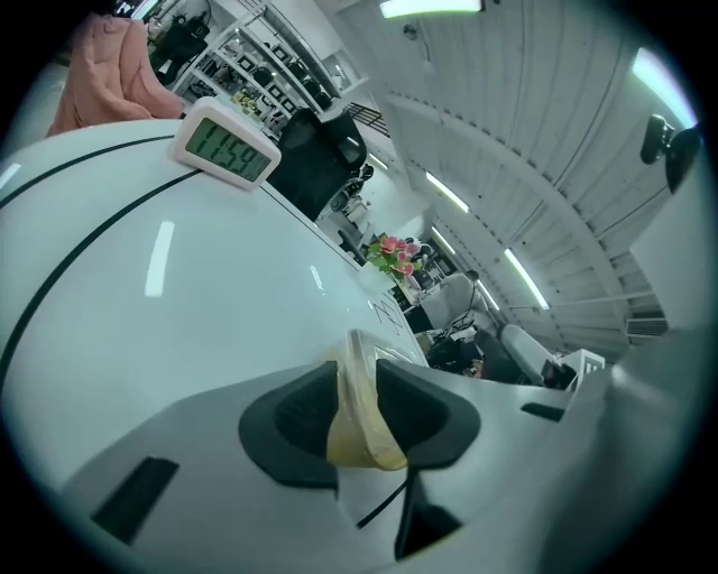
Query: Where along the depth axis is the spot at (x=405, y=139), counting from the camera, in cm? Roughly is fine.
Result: 327 cm.
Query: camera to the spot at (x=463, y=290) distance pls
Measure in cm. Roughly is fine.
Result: Approximately 171 cm.
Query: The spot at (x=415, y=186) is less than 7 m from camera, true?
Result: Yes
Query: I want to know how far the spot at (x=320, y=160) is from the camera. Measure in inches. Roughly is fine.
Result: Estimated at 26 in.
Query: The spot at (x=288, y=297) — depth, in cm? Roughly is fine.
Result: Estimated at 17 cm.
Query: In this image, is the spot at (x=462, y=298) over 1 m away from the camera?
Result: Yes
